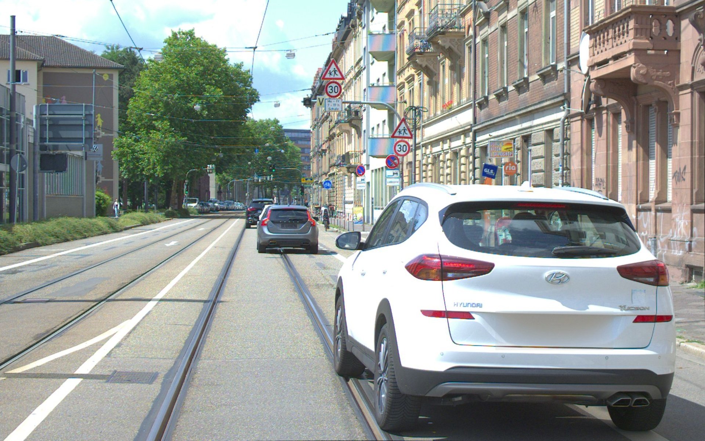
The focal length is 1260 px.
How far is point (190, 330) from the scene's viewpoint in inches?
575

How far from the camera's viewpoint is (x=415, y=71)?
209ft

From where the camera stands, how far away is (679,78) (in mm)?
22324

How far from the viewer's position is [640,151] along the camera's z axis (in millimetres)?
25391

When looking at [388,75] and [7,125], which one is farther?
[388,75]

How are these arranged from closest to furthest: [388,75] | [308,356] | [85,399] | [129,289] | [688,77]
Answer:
[85,399], [308,356], [129,289], [688,77], [388,75]

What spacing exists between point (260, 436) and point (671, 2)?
17837 millimetres

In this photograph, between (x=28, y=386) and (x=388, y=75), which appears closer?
(x=28, y=386)

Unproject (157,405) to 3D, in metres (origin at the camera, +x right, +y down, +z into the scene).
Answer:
(-1.44, 1.40, 9.37)

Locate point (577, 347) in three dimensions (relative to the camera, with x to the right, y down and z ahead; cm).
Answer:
(131, 76, 728)

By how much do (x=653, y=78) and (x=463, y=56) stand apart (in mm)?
25355

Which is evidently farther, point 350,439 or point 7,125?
point 7,125

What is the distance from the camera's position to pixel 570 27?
1237 inches

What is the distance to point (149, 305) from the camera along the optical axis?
17611 millimetres

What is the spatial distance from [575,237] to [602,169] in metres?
21.4

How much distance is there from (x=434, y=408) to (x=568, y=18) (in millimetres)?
25312

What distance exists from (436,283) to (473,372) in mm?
542

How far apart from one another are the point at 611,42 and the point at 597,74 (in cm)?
298

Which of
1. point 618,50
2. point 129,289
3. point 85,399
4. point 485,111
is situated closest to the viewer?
point 85,399

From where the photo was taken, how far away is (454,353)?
7215 millimetres

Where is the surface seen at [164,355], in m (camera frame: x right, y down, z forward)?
(-1.80, 1.34, 12.18)

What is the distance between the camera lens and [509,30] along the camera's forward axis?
129 feet

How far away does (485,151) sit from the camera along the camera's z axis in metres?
42.9
